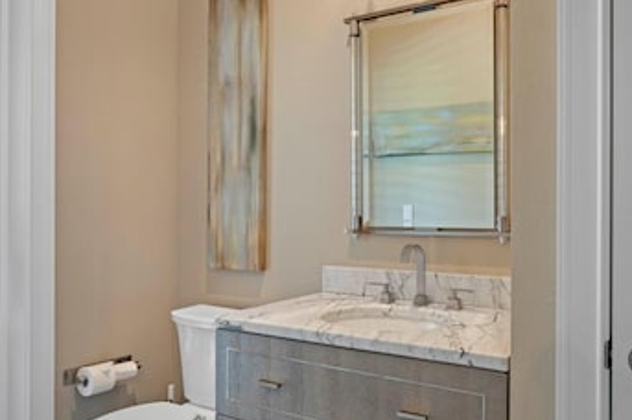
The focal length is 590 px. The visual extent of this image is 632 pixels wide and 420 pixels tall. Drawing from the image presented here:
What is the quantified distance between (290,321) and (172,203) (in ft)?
4.17

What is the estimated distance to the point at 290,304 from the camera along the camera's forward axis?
6.71 feet

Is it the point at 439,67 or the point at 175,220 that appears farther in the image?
the point at 175,220

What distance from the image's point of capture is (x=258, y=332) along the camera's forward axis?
173 centimetres

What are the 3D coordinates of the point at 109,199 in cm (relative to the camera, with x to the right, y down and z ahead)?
(-84, -4, 253)

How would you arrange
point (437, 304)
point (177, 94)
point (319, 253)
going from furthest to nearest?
point (177, 94), point (319, 253), point (437, 304)

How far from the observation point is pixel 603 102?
41.9 inches

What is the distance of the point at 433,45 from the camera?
2.02 meters

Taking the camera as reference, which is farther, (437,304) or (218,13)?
(218,13)

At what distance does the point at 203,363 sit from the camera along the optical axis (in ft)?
7.68

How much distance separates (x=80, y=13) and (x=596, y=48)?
6.61ft

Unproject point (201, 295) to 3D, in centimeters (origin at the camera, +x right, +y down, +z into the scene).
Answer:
(-51, 39, 273)

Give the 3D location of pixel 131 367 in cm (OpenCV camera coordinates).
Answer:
(-73, 63, 245)

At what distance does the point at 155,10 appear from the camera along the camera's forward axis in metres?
2.72

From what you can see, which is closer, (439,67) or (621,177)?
(621,177)

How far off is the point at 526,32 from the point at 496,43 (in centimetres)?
74

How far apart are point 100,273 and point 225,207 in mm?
565

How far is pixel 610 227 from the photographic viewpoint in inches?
42.4

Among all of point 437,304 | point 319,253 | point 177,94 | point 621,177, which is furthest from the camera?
point 177,94

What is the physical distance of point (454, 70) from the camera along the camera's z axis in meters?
1.98

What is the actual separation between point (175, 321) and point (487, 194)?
134cm

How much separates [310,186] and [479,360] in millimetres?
1197

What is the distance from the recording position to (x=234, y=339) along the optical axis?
179 cm
